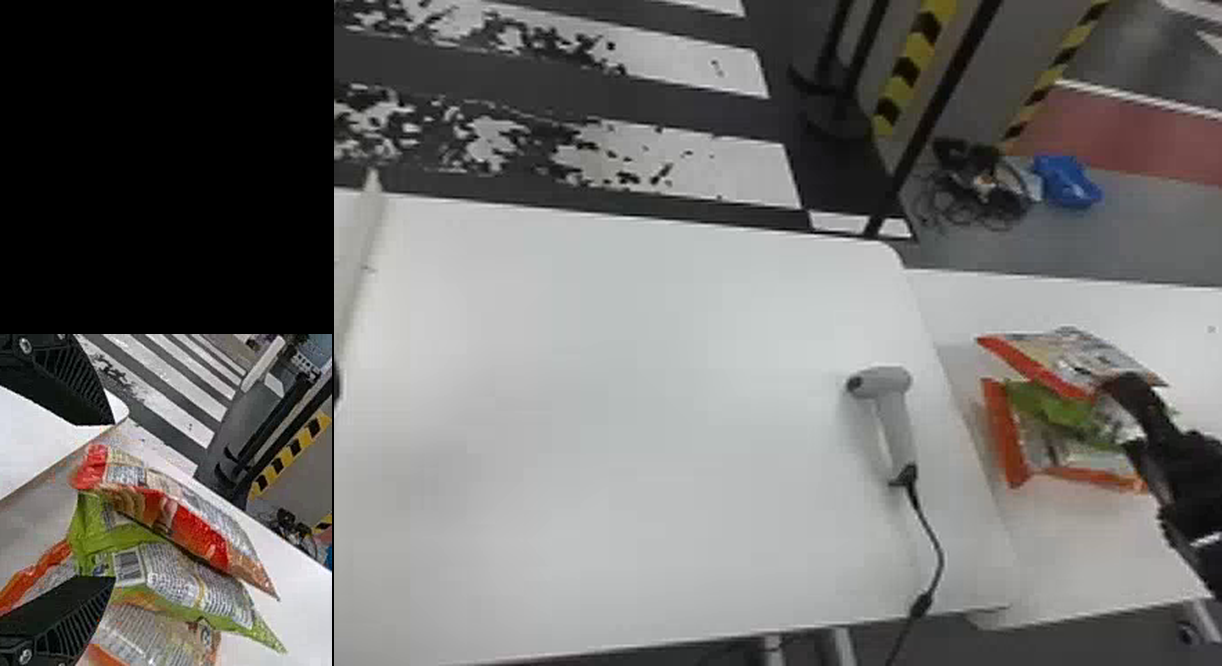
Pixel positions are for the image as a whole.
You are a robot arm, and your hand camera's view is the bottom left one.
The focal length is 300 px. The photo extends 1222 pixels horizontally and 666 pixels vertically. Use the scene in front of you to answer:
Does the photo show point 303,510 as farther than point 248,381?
No

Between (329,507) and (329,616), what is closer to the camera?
(329,616)

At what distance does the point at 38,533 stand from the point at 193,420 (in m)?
2.49

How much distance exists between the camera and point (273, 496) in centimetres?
225.4

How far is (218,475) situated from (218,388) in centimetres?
202.6

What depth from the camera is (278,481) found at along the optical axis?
7.161 feet

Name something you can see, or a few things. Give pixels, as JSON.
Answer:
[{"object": "green plastic snack bag", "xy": [165, 579]}, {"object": "red-and-white plastic snack bag", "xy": [193, 524]}]

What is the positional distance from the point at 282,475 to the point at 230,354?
4.70m

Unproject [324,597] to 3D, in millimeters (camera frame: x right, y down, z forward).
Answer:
(322, 201, 567)

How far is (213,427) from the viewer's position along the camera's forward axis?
2.84m

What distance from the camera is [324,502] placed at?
2.16 metres

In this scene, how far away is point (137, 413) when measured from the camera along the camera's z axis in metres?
2.26

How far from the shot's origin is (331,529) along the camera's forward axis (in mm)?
2661

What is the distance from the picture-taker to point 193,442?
2.41m

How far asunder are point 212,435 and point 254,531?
2195mm

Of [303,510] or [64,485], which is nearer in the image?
[64,485]

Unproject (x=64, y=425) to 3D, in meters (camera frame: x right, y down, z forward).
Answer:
(-0.147, -0.110, 0.477)

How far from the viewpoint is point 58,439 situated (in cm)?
44.8
